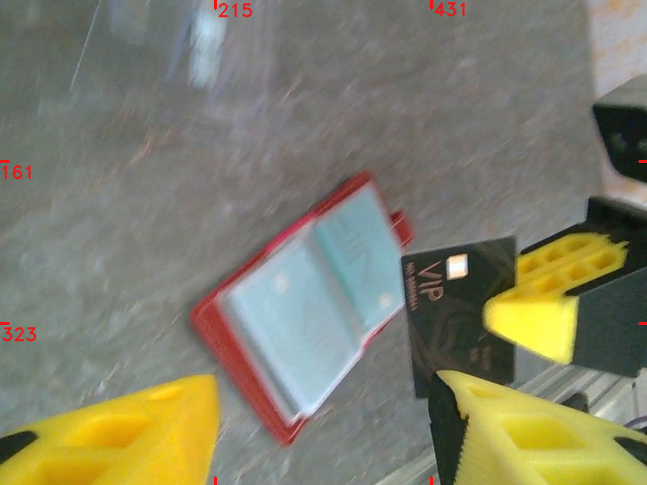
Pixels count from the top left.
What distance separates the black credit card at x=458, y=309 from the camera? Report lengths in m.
0.192
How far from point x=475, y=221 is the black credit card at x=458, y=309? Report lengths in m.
0.216
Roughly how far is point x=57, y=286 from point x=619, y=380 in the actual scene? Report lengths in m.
0.738
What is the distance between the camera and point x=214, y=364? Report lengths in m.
0.217
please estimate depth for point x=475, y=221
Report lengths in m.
0.385
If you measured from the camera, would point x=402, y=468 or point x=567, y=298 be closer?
point x=567, y=298
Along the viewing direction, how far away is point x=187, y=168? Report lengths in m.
0.213
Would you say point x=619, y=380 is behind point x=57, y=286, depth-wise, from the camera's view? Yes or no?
yes
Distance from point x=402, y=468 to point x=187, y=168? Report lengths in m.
0.266
